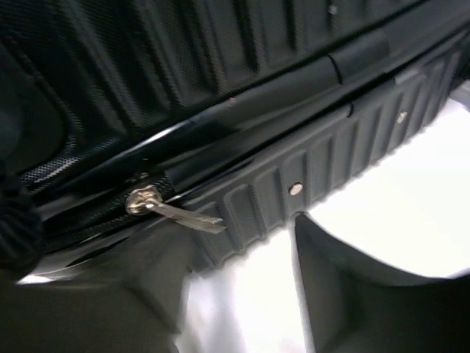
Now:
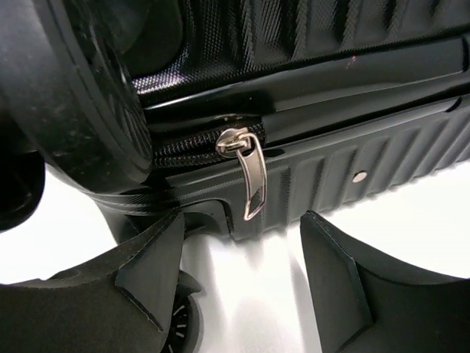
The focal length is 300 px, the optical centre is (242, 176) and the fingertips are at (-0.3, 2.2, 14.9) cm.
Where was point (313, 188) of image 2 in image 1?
[255, 210]
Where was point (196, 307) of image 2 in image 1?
out of view
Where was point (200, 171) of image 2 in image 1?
[126, 229]
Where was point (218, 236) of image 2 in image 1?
[189, 274]
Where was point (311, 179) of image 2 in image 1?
[248, 204]
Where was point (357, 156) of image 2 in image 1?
[282, 174]
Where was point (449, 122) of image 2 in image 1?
[360, 121]
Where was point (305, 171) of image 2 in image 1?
[236, 200]
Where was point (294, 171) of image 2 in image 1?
[224, 204]
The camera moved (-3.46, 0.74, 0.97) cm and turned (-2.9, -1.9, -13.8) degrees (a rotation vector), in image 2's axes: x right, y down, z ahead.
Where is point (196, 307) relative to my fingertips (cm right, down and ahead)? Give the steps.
Match in image 1: out of view, so can't triangulate
Depth by eye ≈ 18.1 cm
Right of the camera = (x - centre x) * depth / focal length = (196 - 242) * 18.1 / 300 = -2.8 cm
Down from the camera = (y - centre y) * depth / focal length = (307 - 176) * 18.1 / 300 = 7.9 cm
Offset = (right, down, depth) - fingertips = (-2.8, 7.9, 18.1) - (-0.3, 2.2, 14.9) = (-2.5, 5.7, 3.2) cm
Would the fingertips close on that exact spot? no
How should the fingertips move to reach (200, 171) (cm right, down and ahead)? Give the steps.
Match in image 1: (126, 229)
Lens distortion: small
With the camera's turn undone = (126, 229) rotated by (2.9, 1.9, 13.8) degrees = (131, 186)
Parallax in x = 131 - 200 = -69 px
Pixels from centre = 131 - 242 = -111 px
Depth = (focal length * move right - pixels from centre * move ahead) / parallax = (300 * (-3.46) - (-111) * 0.97) / (-69) = (-1038 - (-107.67)) / (-69) = -930.33 / (-69) = 13.5 cm
Right of the camera = (x - centre x) * depth / focal length = (200 - 242) * 13.5 / 300 = -1.9 cm
Down from the camera = (y - centre y) * depth / focal length = (171 - 176) * 13.5 / 300 = -0.2 cm
Offset = (right, down, depth) - fingertips = (-1.9, -0.2, 13.5) - (-0.3, 2.2, 14.9) = (-1.6, -2.4, -1.4) cm
Would the fingertips close on that exact spot? no
